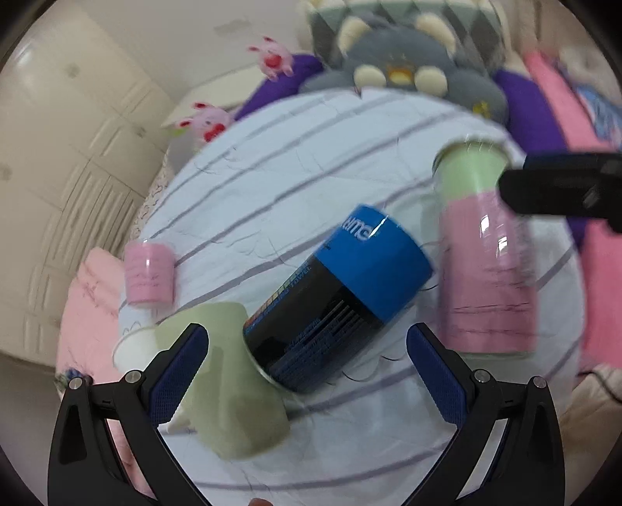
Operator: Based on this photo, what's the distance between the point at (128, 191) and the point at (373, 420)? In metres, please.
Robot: ~1.942 meters
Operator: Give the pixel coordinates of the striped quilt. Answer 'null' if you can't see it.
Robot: (296, 164)
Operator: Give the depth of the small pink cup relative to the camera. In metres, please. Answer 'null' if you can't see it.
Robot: ~0.209 meters
